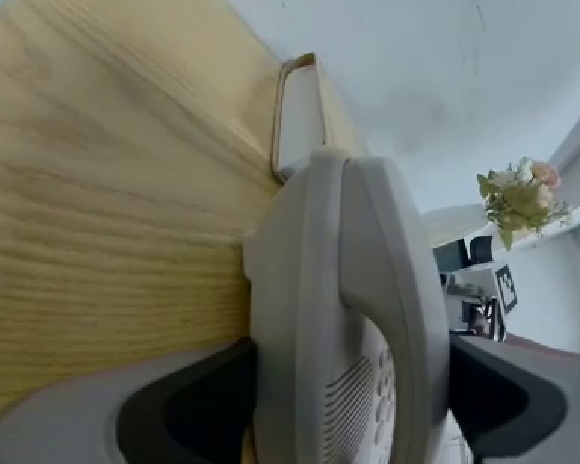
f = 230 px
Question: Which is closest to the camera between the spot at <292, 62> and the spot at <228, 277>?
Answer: the spot at <228, 277>

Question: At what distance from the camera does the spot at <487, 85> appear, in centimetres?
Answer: 23.6 centimeters

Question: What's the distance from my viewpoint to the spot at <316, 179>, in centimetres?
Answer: 9.6 centimeters

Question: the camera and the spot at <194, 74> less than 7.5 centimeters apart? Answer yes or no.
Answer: no

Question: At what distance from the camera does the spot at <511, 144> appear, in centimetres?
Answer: 37.0 centimeters

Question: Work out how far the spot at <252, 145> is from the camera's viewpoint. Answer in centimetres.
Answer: 16.2 centimeters

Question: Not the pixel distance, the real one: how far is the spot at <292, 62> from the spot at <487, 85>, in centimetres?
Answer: 31.3 centimeters

